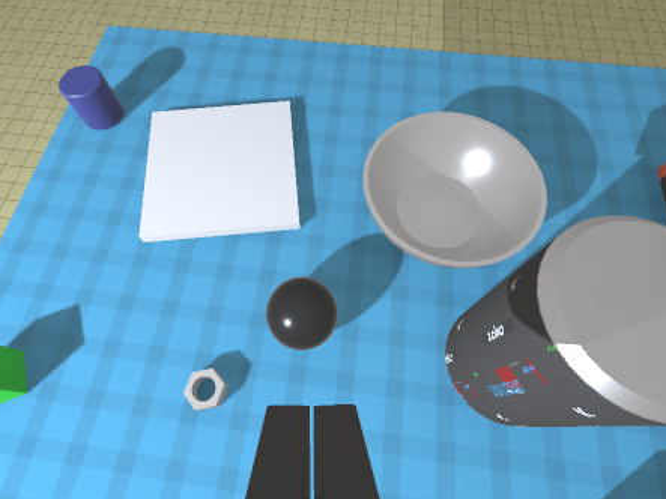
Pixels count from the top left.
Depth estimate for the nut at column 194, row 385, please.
9.1 in
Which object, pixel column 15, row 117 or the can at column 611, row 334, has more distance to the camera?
Pixel column 15, row 117
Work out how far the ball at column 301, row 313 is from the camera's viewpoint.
8.4 in
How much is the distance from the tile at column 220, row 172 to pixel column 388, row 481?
8.3 in
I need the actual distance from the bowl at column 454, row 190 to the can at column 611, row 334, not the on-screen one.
6.6 in
